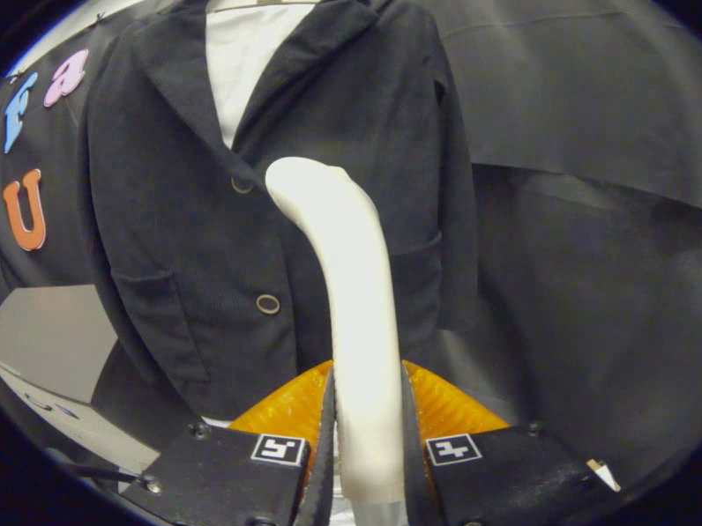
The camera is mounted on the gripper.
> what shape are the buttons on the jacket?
round
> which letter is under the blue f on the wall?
the orange u is under the blue f.
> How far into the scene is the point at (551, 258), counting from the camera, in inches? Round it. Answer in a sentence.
I'd say 17 inches.
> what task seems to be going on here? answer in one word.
steaming
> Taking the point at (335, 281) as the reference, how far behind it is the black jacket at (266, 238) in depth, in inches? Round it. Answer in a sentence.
I'd say 5 inches.
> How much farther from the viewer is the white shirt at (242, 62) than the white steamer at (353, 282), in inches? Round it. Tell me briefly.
Around 2 inches deeper.
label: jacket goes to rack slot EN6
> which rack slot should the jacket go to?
rack slot EN6
